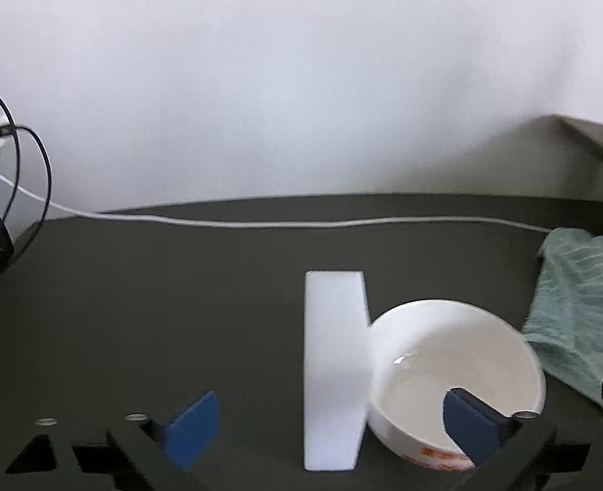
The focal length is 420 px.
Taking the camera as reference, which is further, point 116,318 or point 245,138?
point 245,138

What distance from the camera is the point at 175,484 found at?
0.210 ft

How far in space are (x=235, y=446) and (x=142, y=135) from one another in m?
0.363

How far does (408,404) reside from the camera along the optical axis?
0.239 m

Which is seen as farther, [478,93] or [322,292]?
[478,93]

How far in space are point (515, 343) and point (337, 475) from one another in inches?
5.21

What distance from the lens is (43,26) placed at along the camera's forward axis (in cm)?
36.0

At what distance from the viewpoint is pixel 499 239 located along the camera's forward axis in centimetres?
43.3

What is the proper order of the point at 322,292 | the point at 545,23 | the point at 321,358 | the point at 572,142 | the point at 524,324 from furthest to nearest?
the point at 572,142 → the point at 545,23 → the point at 524,324 → the point at 322,292 → the point at 321,358

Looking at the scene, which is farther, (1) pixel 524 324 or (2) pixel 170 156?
(2) pixel 170 156

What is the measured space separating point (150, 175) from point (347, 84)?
0.254 metres

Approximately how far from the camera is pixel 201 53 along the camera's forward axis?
16.06 inches

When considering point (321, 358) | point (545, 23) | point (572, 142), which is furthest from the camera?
point (572, 142)

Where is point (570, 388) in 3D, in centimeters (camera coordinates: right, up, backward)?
(21.1, -10.9, -26.2)

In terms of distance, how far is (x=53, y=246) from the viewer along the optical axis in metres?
0.425

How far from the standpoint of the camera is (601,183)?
52.3cm

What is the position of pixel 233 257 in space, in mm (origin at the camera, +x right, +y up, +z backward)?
(-67, -11, -400)

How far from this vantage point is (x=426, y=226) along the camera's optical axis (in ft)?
1.482

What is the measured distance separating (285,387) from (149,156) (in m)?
0.327

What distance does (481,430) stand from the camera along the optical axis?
0.096 m

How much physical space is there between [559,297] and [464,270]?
0.099 meters

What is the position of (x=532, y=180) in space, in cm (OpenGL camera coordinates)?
(32.4, 9.9, -51.8)

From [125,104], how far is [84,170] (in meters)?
0.101
